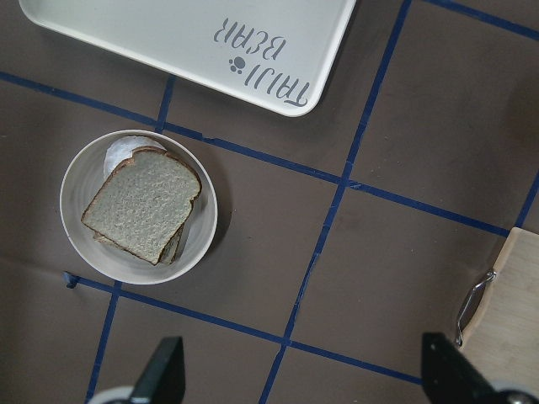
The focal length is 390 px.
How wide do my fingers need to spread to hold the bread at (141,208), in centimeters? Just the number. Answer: 10.2
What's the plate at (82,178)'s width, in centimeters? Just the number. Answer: 19.8
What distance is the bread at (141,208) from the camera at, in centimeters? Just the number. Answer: 47.5
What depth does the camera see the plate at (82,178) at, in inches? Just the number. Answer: 19.6
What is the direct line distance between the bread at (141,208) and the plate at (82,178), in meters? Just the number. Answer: 0.094
